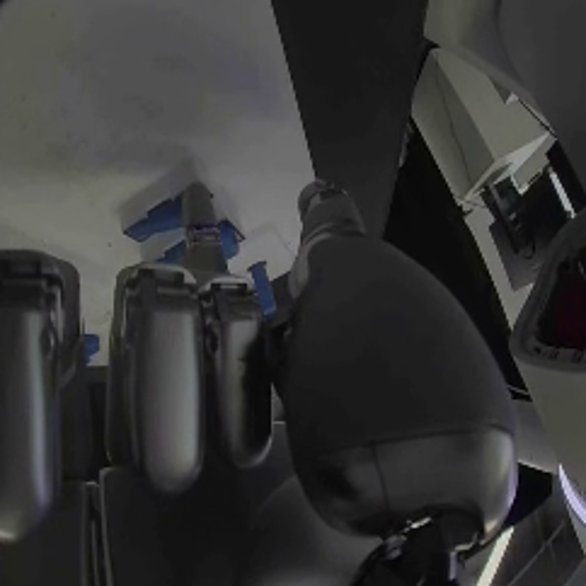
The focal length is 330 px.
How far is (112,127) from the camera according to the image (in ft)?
0.406

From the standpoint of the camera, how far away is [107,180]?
149mm

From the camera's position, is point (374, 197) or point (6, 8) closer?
point (6, 8)

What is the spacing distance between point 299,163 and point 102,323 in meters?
0.244

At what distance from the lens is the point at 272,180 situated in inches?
9.02

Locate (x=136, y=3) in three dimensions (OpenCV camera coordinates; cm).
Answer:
(-5.4, -8.0, 8.6)

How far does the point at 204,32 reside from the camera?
10.9 cm

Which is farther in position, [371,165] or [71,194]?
[371,165]

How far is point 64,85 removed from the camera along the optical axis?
0.310 ft

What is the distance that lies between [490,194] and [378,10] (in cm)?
166.3

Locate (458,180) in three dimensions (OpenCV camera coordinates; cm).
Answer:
(84.1, -42.9, 147.7)

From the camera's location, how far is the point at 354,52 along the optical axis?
15.8 centimetres

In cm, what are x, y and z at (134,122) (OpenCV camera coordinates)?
(-7.3, -6.2, 12.8)

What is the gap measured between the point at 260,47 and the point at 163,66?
0.147 feet

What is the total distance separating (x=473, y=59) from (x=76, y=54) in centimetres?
35.8

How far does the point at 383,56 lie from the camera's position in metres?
0.171

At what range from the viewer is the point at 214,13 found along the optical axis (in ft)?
0.341

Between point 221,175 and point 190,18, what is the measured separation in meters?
0.097

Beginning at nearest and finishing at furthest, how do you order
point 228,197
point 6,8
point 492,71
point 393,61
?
point 6,8
point 393,61
point 228,197
point 492,71

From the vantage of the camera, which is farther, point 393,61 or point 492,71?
point 492,71

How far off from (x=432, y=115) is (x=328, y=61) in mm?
1587

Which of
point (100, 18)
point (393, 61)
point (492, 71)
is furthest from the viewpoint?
point (492, 71)

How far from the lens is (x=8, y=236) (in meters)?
0.138
